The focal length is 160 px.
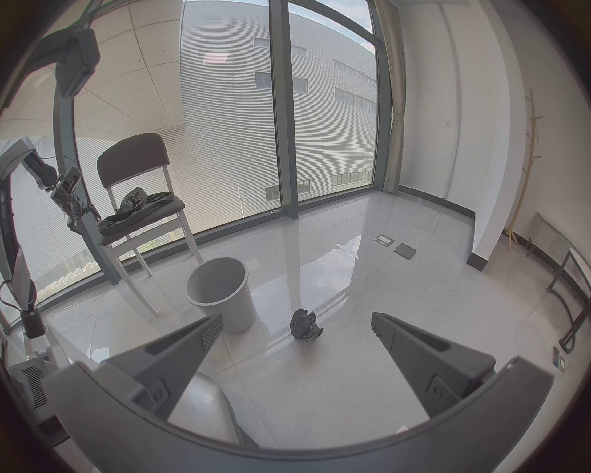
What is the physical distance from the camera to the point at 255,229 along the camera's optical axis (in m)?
1.244

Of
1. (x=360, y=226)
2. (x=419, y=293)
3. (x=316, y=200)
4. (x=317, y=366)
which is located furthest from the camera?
(x=316, y=200)

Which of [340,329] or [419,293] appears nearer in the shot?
[340,329]

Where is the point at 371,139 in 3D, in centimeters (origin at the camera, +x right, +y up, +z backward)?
(100.0, 126.6, -176.5)

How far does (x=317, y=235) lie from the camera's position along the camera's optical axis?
1134 millimetres

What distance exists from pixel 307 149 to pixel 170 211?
1218 mm

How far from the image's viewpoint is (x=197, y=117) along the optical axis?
787 mm

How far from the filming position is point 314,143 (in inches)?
53.03

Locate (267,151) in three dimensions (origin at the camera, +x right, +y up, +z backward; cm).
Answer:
(-21.6, 67.5, -116.3)

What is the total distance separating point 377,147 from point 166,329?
2671mm

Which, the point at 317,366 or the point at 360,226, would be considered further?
the point at 360,226

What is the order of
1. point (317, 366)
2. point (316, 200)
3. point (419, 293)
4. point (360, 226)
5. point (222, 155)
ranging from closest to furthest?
point (317, 366) < point (419, 293) < point (222, 155) < point (360, 226) < point (316, 200)

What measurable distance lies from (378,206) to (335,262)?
3.423 feet

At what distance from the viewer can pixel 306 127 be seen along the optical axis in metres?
1.231

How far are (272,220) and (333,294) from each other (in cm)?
85.4

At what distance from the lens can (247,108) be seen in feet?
3.056

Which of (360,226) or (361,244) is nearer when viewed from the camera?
(361,244)

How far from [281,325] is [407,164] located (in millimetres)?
2449

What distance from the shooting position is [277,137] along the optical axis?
1128 millimetres

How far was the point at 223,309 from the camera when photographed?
424 mm

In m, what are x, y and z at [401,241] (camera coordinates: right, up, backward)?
(0.766, -0.034, -1.023)

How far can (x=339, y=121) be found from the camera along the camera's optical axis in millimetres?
1385

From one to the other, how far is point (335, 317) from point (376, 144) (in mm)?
2198
